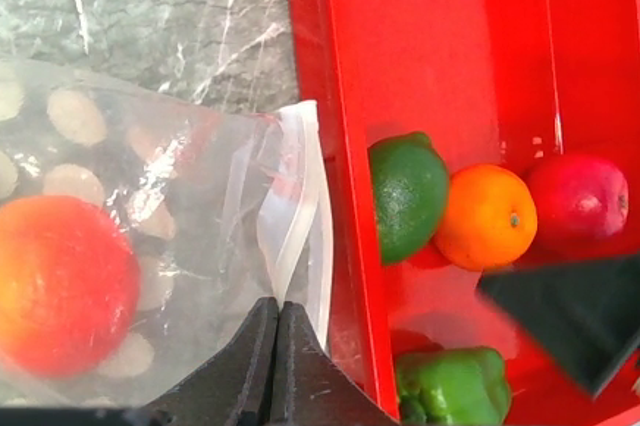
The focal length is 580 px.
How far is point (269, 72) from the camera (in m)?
0.37
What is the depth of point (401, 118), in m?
0.41
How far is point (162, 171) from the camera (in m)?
0.33
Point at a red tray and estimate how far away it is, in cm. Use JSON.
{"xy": [476, 18], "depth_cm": 44.9}
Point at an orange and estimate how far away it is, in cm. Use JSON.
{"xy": [489, 221], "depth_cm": 38.3}
